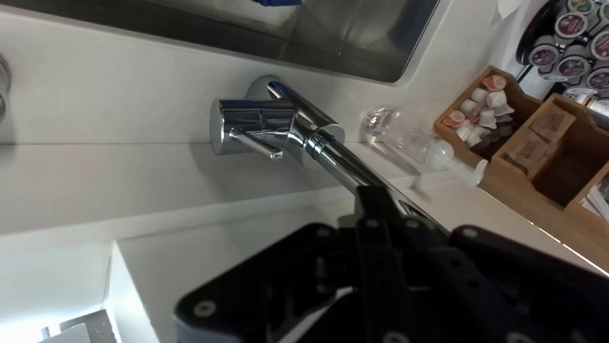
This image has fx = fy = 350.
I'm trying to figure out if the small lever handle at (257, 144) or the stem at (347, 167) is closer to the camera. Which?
The small lever handle.

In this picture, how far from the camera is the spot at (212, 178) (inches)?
13.0 inches.

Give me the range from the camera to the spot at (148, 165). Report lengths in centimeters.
31.1 centimeters.

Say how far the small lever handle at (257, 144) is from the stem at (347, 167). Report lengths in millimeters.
85 millimeters.

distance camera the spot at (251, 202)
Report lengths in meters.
0.328 meters.

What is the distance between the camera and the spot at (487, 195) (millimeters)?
654 millimeters.

